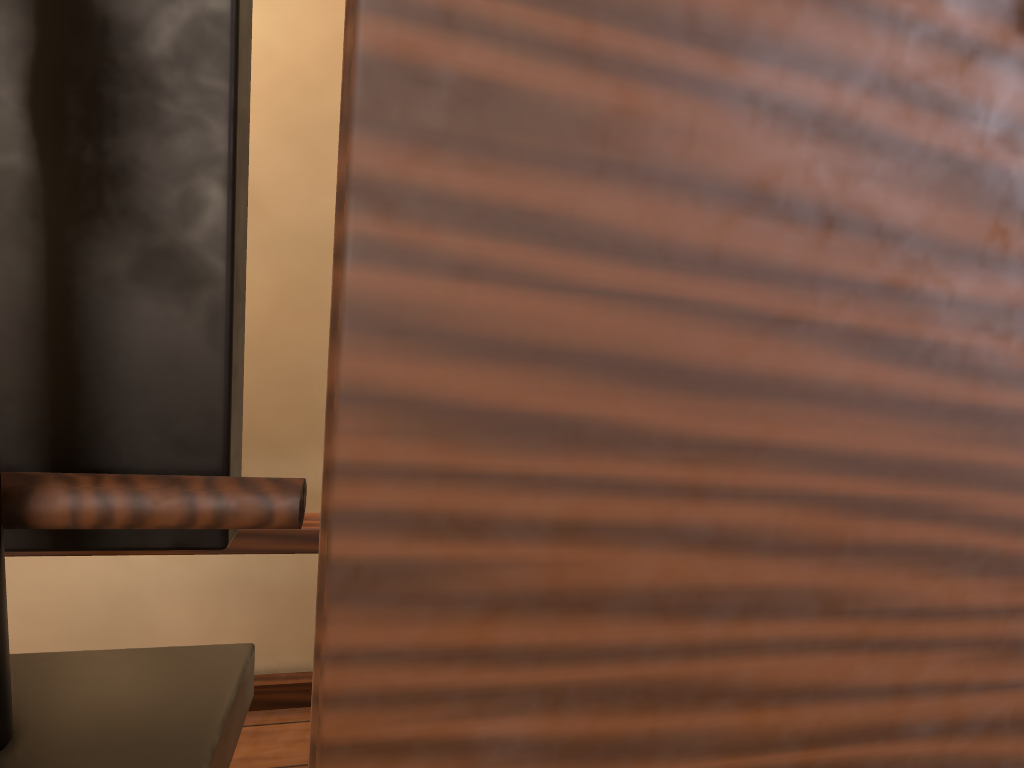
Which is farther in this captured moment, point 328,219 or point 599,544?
point 328,219

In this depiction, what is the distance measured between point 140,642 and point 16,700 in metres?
1.308

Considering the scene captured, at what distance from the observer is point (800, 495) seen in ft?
1.138

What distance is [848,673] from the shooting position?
385mm

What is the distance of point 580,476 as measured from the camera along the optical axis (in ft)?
1.016

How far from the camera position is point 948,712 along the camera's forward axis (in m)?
0.416

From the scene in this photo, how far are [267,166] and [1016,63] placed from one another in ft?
5.119

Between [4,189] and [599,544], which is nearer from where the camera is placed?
[599,544]

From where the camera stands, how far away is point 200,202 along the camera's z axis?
0.554 metres

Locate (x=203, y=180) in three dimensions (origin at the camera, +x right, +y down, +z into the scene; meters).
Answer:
(-0.322, -0.212, 0.552)

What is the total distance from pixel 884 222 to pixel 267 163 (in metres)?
1.541

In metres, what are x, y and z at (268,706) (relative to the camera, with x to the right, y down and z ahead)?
(-0.776, 1.028, 1.686)

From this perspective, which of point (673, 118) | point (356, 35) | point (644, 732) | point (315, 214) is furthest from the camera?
point (315, 214)

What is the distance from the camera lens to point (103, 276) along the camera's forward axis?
547mm

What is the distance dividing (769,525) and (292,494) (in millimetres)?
456

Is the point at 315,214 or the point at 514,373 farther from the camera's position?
the point at 315,214

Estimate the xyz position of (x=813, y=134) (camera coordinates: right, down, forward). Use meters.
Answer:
(0.173, -0.143, 0.304)

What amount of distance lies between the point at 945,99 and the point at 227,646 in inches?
34.21

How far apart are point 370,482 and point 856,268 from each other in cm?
31.6

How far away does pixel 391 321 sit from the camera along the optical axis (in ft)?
0.888

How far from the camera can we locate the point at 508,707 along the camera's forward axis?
12.85 inches

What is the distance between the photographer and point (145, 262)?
553 millimetres

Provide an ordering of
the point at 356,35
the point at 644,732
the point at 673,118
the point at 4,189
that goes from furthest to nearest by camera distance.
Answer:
the point at 4,189
the point at 644,732
the point at 673,118
the point at 356,35
